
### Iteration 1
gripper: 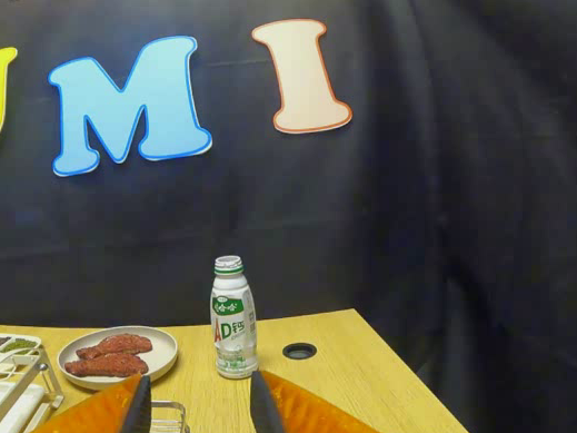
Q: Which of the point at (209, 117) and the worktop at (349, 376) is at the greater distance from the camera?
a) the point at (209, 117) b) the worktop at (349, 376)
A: a

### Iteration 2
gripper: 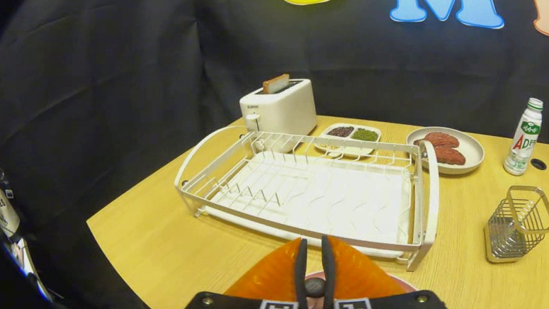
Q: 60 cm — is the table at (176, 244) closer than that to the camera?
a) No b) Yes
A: b
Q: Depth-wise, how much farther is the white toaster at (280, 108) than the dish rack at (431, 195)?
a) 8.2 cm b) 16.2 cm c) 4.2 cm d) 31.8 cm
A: d
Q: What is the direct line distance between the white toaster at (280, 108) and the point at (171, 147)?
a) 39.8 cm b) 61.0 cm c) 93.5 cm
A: b
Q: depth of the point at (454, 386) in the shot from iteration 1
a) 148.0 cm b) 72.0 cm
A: b
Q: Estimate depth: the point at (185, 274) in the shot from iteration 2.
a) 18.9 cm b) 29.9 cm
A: b
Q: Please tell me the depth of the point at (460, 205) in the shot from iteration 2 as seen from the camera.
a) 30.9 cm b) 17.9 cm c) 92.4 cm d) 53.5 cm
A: a
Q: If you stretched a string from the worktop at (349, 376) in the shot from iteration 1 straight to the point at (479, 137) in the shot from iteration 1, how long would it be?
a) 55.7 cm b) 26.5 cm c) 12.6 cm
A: a
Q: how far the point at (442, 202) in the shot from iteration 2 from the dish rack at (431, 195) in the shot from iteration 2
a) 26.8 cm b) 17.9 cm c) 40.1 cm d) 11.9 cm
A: b
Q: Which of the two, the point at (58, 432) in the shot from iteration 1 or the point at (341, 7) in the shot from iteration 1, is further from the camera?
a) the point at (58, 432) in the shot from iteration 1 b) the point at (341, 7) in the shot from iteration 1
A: b
